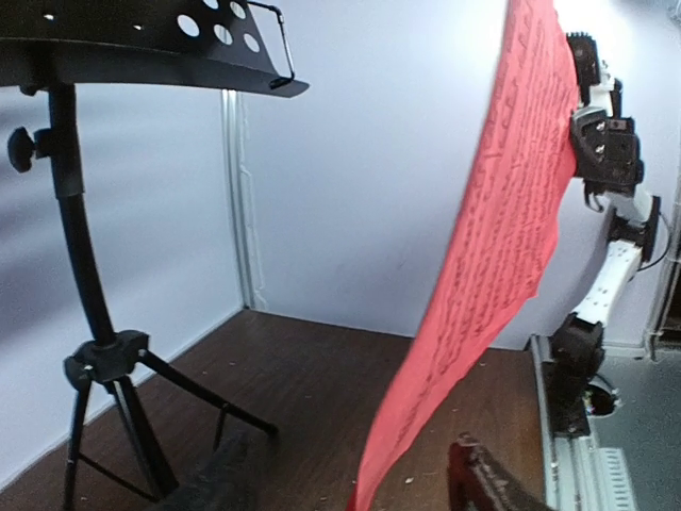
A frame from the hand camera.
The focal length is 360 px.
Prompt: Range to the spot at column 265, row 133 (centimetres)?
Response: 80.1 cm

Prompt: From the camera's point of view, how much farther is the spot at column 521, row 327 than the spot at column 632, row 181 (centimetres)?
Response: 48.5 cm

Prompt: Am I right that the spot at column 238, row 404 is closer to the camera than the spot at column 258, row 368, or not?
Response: yes

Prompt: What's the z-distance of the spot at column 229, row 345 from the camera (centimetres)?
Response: 73.9 cm

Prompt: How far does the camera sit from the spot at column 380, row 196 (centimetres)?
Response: 75.0 cm

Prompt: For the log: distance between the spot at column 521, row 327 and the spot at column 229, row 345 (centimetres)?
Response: 64.9 cm

